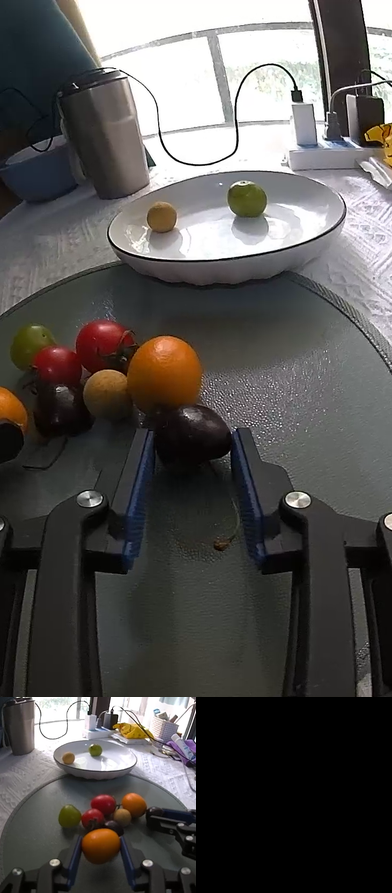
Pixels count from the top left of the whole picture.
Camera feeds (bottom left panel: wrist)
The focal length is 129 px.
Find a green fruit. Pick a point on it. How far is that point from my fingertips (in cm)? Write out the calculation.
Where the fingertips would meet: at (99, 840), depth ≈ 13.1 cm
Green fruit: at (69, 816), depth ≈ 14.5 cm
Forward = object depth − fingertip depth = 14.5 − 13.1 = 1.4 cm
Right of the fingertips ≈ -3.5 cm
Down from the fingertips ≈ -2.3 cm
Straight-line distance = √(forward² + right² + down²) = √(1.4² + (-3.5)² + (-2.3)²) = 4.4 cm
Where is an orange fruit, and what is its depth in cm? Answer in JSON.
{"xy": [101, 846], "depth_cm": 10.3}
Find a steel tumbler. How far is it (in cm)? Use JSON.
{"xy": [18, 731], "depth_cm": 23.7}
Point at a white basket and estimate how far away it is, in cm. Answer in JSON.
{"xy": [163, 728], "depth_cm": 39.6}
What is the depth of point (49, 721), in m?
1.492
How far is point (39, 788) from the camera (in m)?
0.205
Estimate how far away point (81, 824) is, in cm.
16.6
